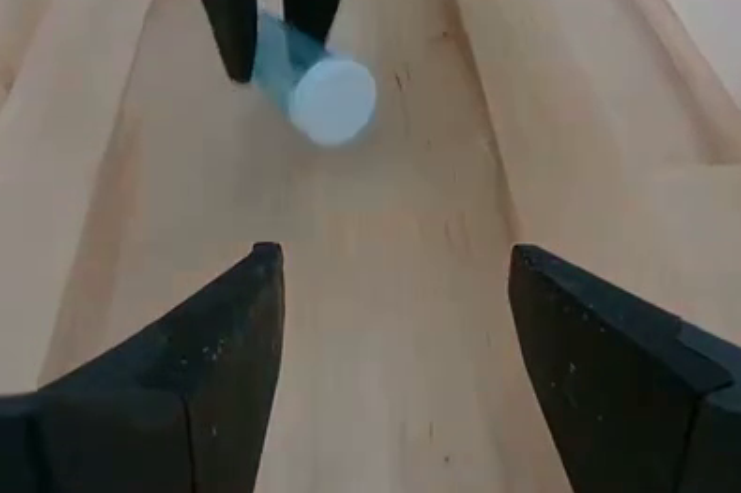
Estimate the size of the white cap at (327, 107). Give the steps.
Actual size ≈ 2.7 cm
Edges: (305, 135), (363, 66)
Apparent size = √((363 - 305)² + (135 - 66)²) = 90 px
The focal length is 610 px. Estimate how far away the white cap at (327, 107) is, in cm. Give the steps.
Distance = focal length · actual size / apparent size = 610 · 2.7 / 90 = 18.3 cm
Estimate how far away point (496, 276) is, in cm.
18.1
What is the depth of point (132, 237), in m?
0.193
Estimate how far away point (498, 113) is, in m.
0.225
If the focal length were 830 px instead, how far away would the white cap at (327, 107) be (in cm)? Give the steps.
Distance = focal length · actual size / apparent size = 830 · 2.7 / 90 = 24.9 cm
